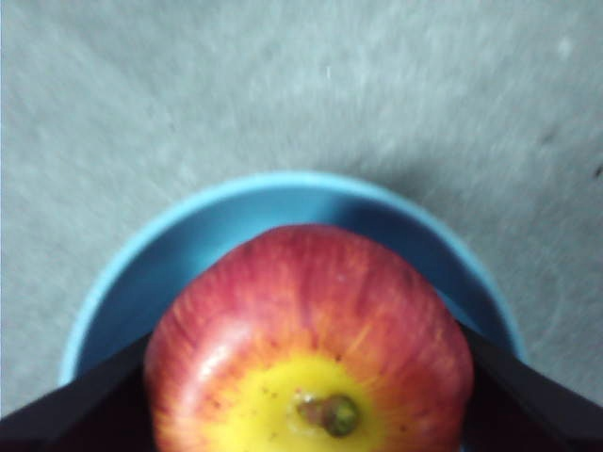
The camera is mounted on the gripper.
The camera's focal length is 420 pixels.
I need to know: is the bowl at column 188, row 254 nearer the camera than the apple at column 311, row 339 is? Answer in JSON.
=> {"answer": false}
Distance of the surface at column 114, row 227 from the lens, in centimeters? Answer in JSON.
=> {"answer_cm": 17.4}
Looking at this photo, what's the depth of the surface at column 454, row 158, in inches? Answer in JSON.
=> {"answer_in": 6.9}
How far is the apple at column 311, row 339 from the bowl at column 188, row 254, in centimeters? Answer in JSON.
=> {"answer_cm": 7.2}
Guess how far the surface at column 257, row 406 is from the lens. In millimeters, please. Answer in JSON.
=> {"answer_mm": 72}
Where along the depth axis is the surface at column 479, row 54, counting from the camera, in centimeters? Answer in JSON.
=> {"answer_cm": 18.1}
